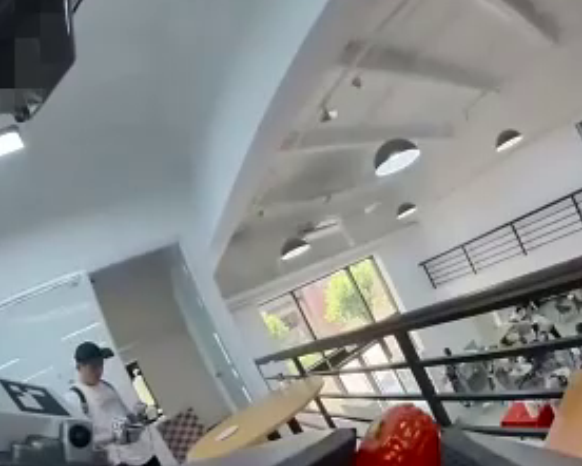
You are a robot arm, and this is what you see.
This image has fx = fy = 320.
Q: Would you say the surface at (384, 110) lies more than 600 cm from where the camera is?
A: no
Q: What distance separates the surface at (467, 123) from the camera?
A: ~477 cm
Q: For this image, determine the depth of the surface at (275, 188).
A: ~499 cm
